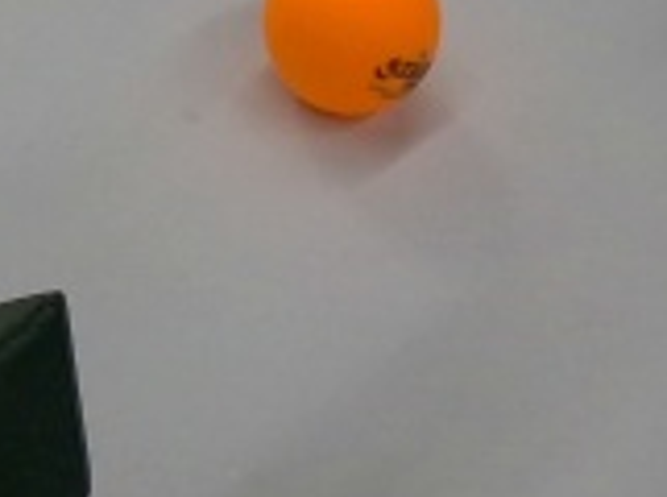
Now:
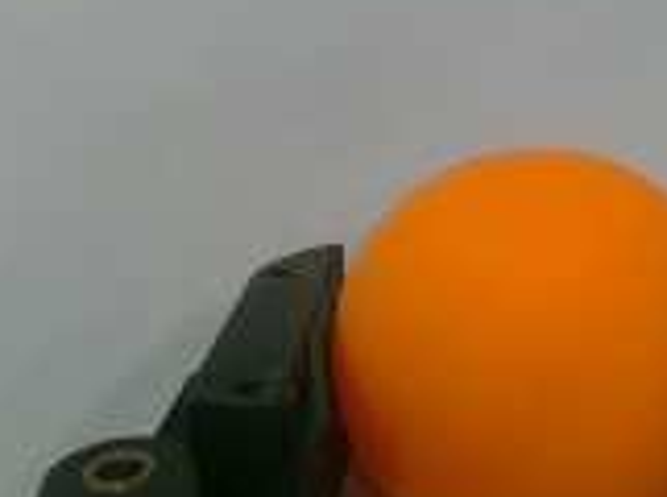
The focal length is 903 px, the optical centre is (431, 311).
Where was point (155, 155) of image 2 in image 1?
out of view
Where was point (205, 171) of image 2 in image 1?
out of view
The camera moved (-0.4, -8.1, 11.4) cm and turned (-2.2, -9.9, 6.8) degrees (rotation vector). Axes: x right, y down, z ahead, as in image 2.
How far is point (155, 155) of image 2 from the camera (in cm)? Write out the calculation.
Same point in image 1: out of view, so can't triangulate
Estimated depth ≈ 13.0 cm
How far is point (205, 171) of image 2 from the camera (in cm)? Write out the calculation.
Same point in image 1: out of view, so can't triangulate
Estimated depth ≈ 12.9 cm
